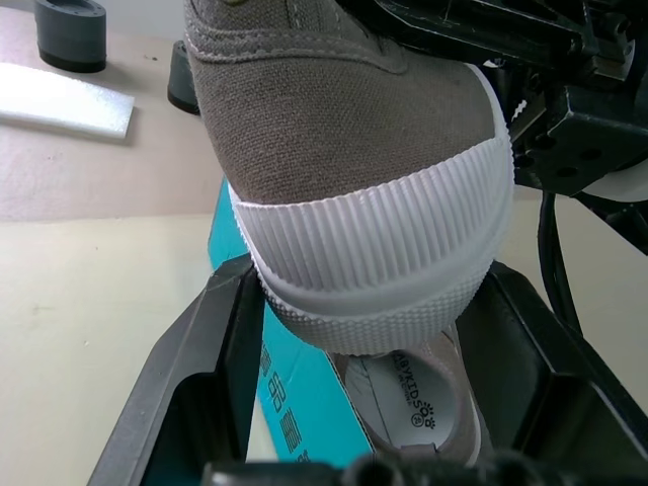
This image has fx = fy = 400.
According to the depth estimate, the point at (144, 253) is 23.4cm from the camera.
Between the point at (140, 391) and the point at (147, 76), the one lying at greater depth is the point at (147, 76).
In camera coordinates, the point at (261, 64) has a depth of 6.4cm.
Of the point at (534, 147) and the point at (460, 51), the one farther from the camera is the point at (534, 147).
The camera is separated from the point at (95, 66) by 35.8cm.
